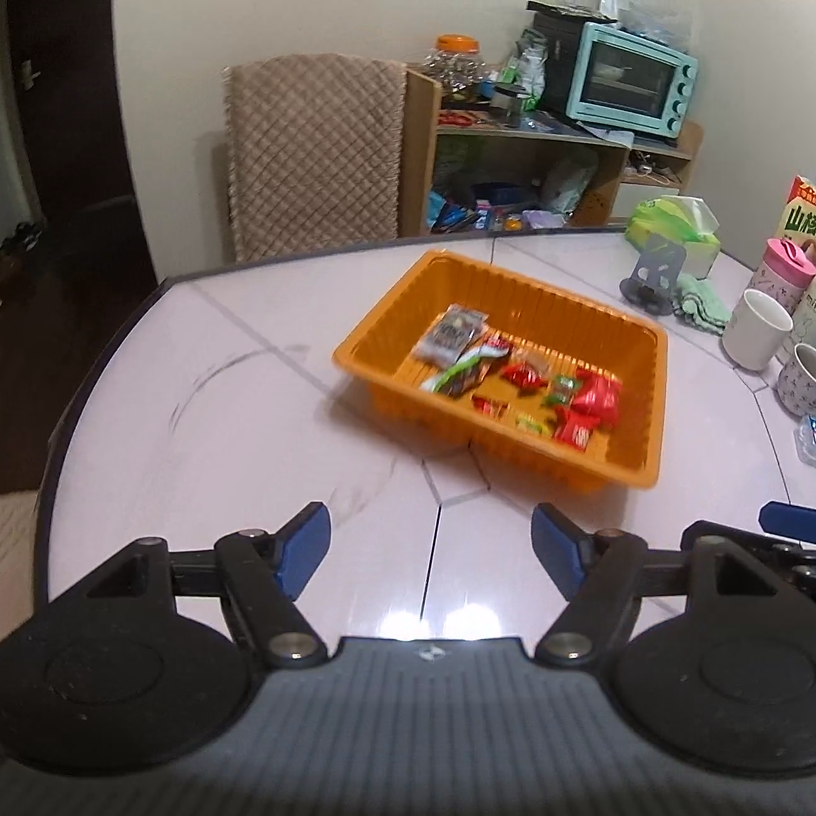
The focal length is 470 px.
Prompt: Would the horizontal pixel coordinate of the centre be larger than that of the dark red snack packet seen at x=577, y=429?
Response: No

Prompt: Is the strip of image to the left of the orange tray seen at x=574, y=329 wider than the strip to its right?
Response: Yes

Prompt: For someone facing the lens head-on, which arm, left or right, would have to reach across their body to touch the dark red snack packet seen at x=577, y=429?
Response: Right

